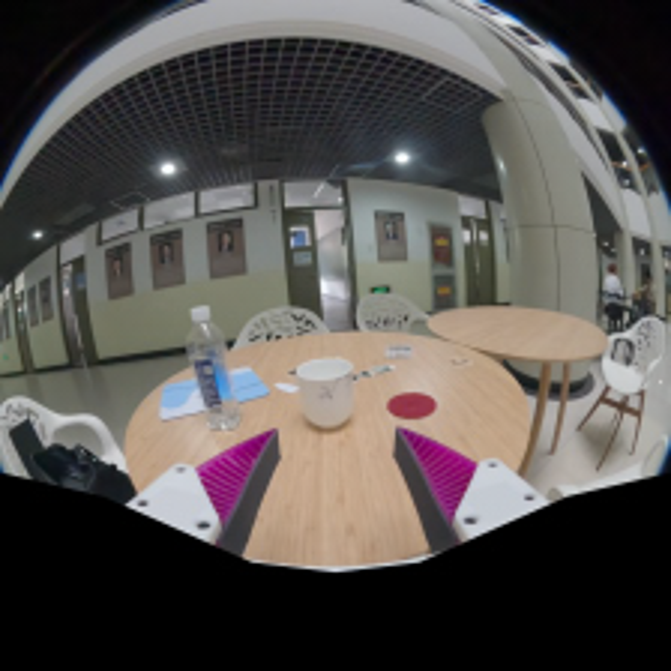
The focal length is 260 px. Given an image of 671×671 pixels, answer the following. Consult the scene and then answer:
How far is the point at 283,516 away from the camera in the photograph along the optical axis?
0.764 feet

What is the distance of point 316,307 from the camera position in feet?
14.747

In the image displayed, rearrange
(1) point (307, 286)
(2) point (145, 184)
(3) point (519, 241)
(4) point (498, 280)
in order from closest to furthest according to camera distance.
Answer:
(3) point (519, 241), (2) point (145, 184), (1) point (307, 286), (4) point (498, 280)

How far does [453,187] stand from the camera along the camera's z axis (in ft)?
14.001

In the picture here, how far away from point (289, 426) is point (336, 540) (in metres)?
0.242

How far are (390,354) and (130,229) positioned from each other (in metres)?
4.653

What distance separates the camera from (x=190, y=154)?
2045mm

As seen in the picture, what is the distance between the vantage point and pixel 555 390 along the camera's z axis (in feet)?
5.281

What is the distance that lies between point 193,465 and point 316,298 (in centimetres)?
424.0

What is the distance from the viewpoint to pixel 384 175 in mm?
3790

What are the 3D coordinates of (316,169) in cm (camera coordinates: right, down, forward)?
(-29.8, -247.8, 336.1)

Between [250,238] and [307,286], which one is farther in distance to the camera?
[307,286]

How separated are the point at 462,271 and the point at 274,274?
12.947 feet

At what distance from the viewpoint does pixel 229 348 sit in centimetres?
408.6

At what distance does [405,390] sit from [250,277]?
152.72 inches

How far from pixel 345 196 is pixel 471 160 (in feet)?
7.353

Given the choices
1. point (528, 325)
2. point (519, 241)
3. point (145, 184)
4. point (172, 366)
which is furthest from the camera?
point (172, 366)

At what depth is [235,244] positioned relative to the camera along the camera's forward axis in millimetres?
3743

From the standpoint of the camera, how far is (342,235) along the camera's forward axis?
14.251 ft

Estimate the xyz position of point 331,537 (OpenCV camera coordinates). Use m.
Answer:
(-0.005, 0.204, 0.203)

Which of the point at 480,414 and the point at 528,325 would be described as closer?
the point at 480,414

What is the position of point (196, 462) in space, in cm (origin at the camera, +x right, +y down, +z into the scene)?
(-20.9, 19.2, 31.6)

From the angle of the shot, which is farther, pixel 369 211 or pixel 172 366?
pixel 369 211
